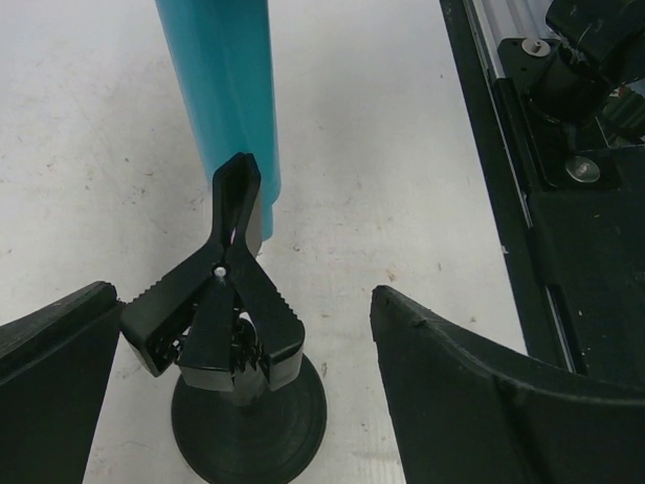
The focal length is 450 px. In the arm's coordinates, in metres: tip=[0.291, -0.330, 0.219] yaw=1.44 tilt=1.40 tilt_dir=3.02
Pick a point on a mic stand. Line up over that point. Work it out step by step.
Mic stand: at (248, 424)
Where the gripper would land: (242, 292)
Offset right in the image ~ -0.005 m
Offset up in the image ~ -0.016 m
Image right, in the arm's axes = (cos(yaw), sin(yaw)) = (cos(1.44), sin(1.44)) = (0.130, 0.991)
Image up, in the arm's axes = (-sin(yaw), cos(yaw)) = (-0.991, 0.130)
Move = offset right * image right + offset up * image up = -0.005 * (0.130, 0.991) + (-0.016) * (-0.991, 0.130) = (0.015, -0.007) m
Goal = tip + move = (0.291, -0.330) + (0.015, -0.007) = (0.306, -0.337) m
Length of the move = sqrt(0.015**2 + (-0.007)**2) = 0.017 m
Lined up before moving (within 0.02 m)? 0.017 < 0.02, so yes
